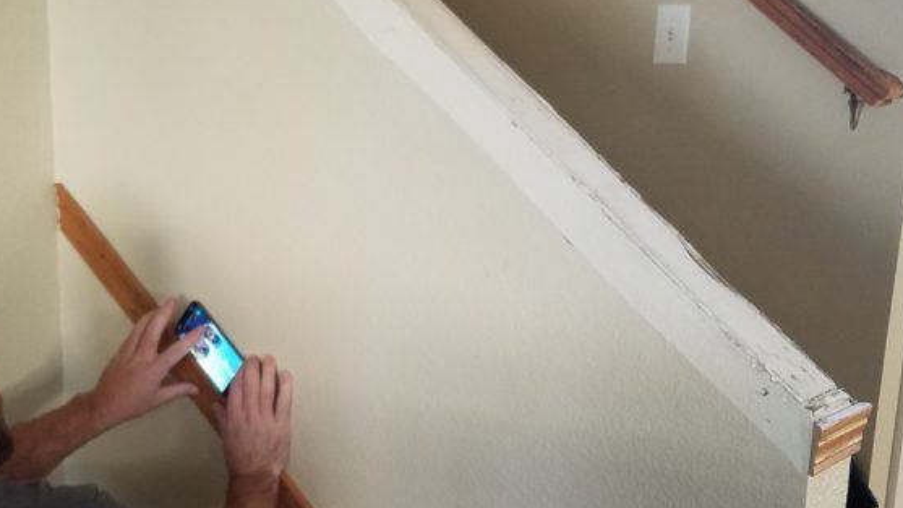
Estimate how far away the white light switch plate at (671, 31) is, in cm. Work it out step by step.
Endpoints: (674, 4), (669, 65)
True size: about 12.6 cm
Size in the image = sqrt((674 - 669)^2 + (65 - 4)^2) = 61 px
Focal length: about 1290 px
Distance = focal length * true size / size in the image = 1290 * 12.6 / 61 = 266.5 cm
